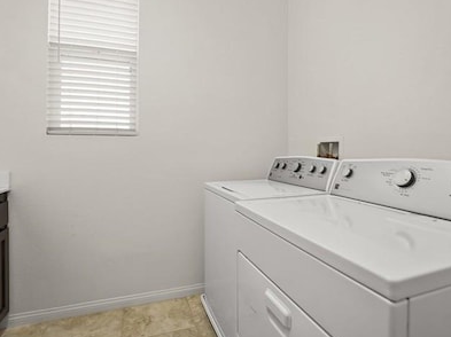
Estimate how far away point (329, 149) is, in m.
1.689
